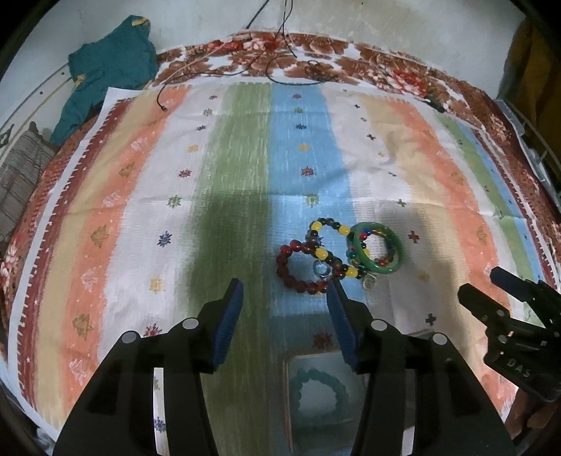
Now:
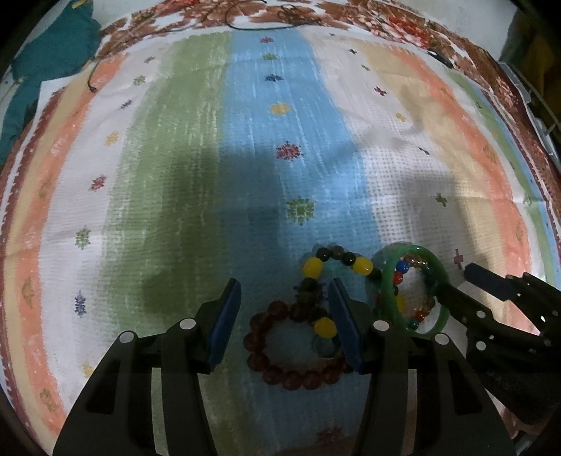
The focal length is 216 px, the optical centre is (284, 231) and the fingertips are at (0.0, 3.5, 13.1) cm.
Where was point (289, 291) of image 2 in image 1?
[302, 238]
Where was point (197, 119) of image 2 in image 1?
[255, 148]
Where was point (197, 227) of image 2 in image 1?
[257, 202]
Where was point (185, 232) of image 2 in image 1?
[248, 204]
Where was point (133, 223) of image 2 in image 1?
[215, 198]
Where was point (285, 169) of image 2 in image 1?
[305, 180]
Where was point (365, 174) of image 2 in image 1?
[349, 185]
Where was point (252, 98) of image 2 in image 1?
[288, 139]
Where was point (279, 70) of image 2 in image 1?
[304, 121]
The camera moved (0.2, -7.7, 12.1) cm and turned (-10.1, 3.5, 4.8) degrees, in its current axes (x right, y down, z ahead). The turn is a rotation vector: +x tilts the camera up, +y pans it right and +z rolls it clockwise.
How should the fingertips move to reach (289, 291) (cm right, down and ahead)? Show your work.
Same point in image 1: (302, 238)
Lens distortion: small
With the camera's turn undone = (302, 238) rotated by (10.1, -3.5, -4.8) degrees = (288, 199)
Disparity in y = 199 - 291 = -92 px
Pixels from centre = 199 - 231 = -32 px
Depth = (focal length · move down - pixels from centre · move ahead) / disparity = (216 · (-7.7) - (-32) · 12.1) / (-92) = (-1663.2 - (-387.2)) / (-92) = -1276 / (-92) = 13.9 cm
Right of the camera ≈ 0.3 cm
Down from the camera ≈ 4.0 cm
From the fingertips = (right, down, depth) - fingertips = (0.3, 4.0, 13.9) - (0.0, 3.5, 13.1) = (0.3, 0.5, 0.8) cm
Between the fingers? maybe
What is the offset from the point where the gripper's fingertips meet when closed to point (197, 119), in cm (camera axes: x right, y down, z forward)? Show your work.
Same point in image 1: (255, 148)
Lens distortion: too large to triangulate
Depth ≈ 17.5 cm
Right of the camera ≈ -8.3 cm
Down from the camera ≈ -10.8 cm
From the fingertips = (right, down, depth) - fingertips = (-8.3, -10.8, 17.5) - (0.0, 3.5, 13.1) = (-8.3, -14.3, 4.4) cm
Between the fingers? no
